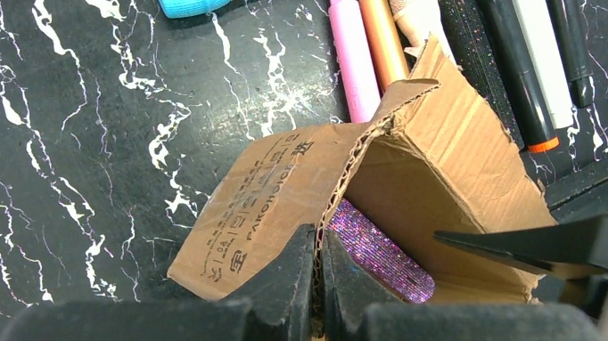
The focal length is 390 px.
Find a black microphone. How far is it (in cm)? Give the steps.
Location: (504, 15)
Edge pixels: (498, 65), (530, 55)
Apparent size = √((530 − 498)² + (65 − 55)²) = 34 px
Real size ≈ 3.6 cm
Distance = focal length × real size ÷ apparent size = 390 × 3.6 ÷ 34 = 41.3 cm
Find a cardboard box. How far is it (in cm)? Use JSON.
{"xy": [423, 166], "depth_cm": 24.5}
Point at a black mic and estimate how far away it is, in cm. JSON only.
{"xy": [459, 17], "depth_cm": 40.9}
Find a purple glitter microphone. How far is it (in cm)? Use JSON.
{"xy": [373, 250], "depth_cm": 36.3}
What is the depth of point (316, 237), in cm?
12.7
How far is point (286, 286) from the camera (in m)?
0.09
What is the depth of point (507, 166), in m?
0.27
